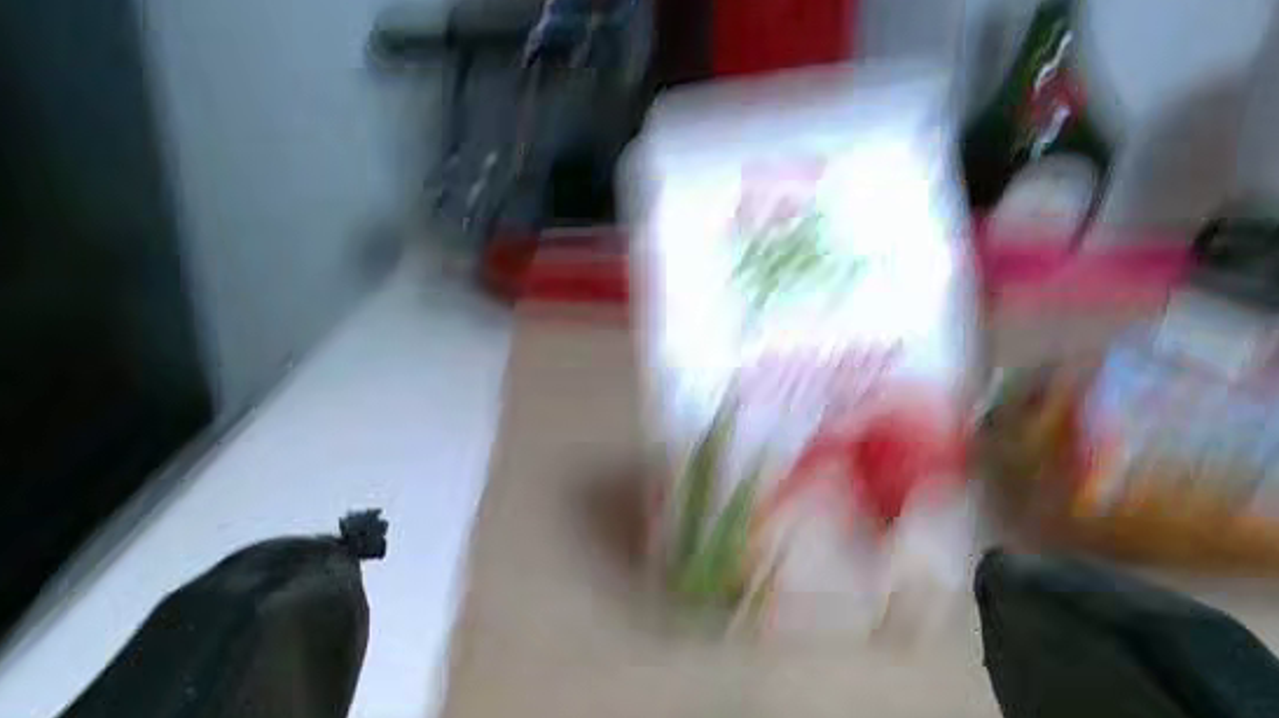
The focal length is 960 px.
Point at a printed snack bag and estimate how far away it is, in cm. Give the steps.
Location: (796, 209)
Edges: (643, 367), (974, 341)
Size in the image = √((974 − 643)² + (367 − 341)²) = 332 px
Real size ≈ 7.4 cm
Distance = focal length × real size / size in the image = 960 × 7.4 / 332 = 21.4 cm
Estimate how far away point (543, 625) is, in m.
0.23
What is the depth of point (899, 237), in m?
0.21
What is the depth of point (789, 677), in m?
0.21
